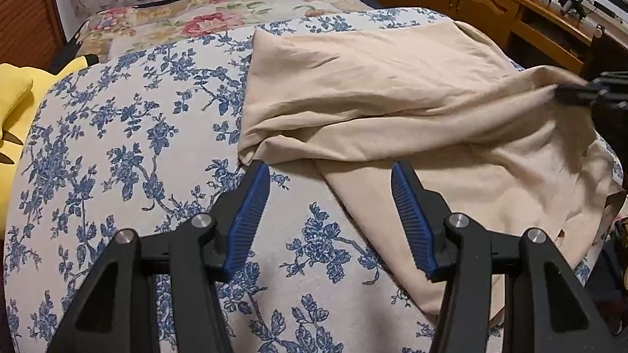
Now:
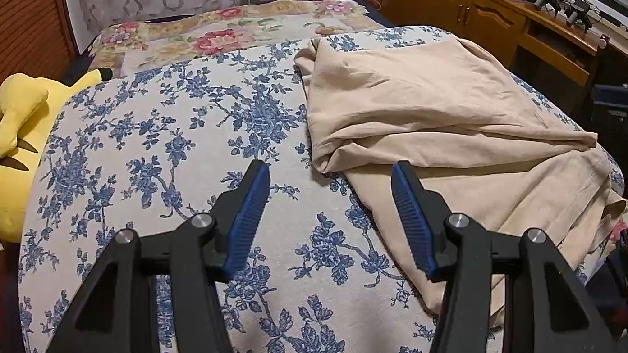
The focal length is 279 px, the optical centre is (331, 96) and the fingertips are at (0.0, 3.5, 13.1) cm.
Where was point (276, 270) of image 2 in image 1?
[266, 268]
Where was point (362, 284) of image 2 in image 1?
[360, 281]
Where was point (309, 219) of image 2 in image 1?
[300, 210]
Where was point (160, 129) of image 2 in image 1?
[142, 115]
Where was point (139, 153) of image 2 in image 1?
[120, 141]
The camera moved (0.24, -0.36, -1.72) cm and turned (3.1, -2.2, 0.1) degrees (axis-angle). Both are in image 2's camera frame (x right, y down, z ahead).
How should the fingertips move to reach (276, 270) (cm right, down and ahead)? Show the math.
Match in image 1: (266, 268)
Lens distortion: too large to triangulate
Depth: about 15.2 cm
Right of the camera: about -3.6 cm
Down from the camera: about 11.3 cm
Offset = (right, down, depth) - fingertips = (-3.6, 11.3, 15.2) - (0.0, 3.5, 13.1) = (-3.6, 7.8, 2.1) cm
If I closed now, would that point be between the fingertips? no
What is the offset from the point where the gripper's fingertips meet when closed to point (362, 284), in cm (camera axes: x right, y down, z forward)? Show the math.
Match in image 1: (360, 281)
Lens distortion: too large to triangulate
Depth: about 14.8 cm
Right of the camera: about 1.9 cm
Down from the camera: about 12.1 cm
Offset = (right, down, depth) - fingertips = (1.9, 12.1, 14.8) - (0.0, 3.5, 13.1) = (1.9, 8.6, 1.7) cm
If I closed now, would that point be between the fingertips? no
